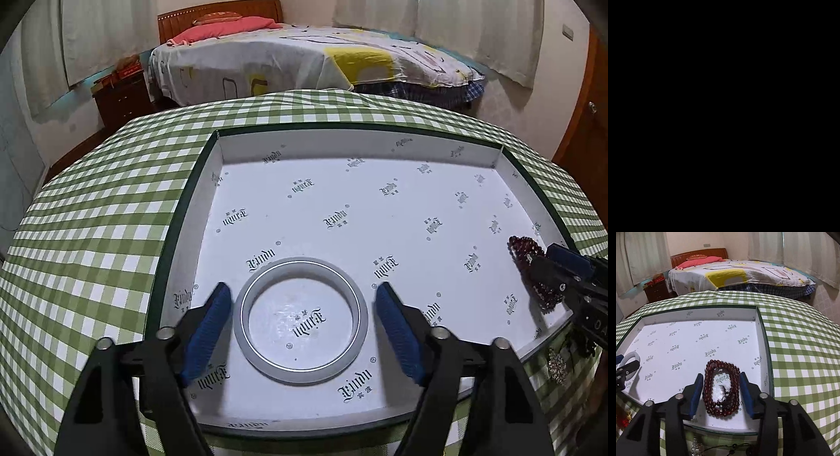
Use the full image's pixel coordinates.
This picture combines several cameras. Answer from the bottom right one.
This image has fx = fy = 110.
Ranking the green checked cloth located at 810,352 and the point at 728,399 by depth, the farther comes out as the green checked cloth located at 810,352.
Of the pair the point at 700,391 and the point at 658,273, the one farther out is the point at 658,273.
In camera coordinates, the point at 803,393 has a depth of 111 mm.
The point at 730,259 is at a depth of 1873 mm.
The distance from the camera to the point at 785,370 is 140 mm.
Seen from the camera, the point at 764,378 lies at a depth of 118 mm.
